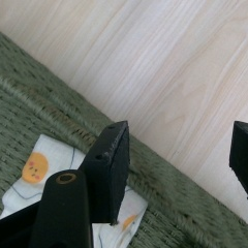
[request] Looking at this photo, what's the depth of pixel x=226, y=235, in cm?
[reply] Roughly 14.8 cm
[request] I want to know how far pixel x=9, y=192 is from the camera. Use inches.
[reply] Roughly 10.1 in
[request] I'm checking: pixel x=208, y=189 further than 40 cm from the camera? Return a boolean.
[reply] False
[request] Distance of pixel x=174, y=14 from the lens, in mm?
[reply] Roughly 246 mm
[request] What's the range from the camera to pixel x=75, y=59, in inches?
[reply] Roughly 10.7 in
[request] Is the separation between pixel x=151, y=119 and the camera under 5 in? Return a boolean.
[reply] False
